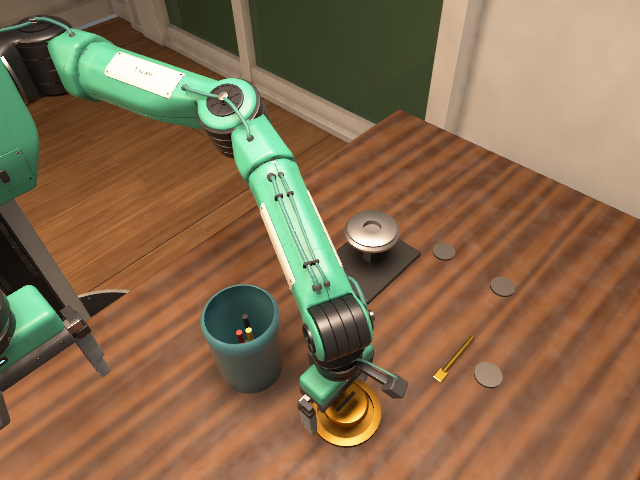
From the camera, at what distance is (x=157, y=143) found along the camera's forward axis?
2671 mm

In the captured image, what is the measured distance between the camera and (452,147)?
1.313 m

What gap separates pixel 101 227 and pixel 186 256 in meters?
1.370

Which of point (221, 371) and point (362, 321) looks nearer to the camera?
point (362, 321)

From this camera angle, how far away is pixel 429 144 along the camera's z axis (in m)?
1.324

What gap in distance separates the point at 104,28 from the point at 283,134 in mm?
1979

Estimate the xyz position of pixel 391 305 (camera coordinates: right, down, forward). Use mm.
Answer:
(141, 130, 971)

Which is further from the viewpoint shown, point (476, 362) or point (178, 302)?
point (178, 302)

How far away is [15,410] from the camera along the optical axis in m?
0.842

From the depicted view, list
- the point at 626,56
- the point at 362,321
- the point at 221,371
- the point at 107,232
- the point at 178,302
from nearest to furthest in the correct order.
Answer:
the point at 362,321 → the point at 221,371 → the point at 178,302 → the point at 626,56 → the point at 107,232

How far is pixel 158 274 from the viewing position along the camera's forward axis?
1039mm

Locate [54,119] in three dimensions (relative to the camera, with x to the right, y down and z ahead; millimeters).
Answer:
(-1542, -700, 2853)

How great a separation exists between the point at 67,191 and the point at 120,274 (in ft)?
2.198

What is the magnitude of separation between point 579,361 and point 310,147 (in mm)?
1944

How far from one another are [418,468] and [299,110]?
7.589 feet

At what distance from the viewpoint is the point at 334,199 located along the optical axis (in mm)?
1185

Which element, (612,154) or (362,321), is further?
(612,154)

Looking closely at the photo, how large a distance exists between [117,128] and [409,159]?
2075mm

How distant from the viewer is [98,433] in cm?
81.2

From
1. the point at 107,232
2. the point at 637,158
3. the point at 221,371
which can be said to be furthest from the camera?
the point at 107,232

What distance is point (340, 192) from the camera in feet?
3.941

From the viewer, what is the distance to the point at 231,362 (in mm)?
765

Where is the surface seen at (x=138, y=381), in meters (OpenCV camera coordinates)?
(-0.323, 0.252, 0.873)
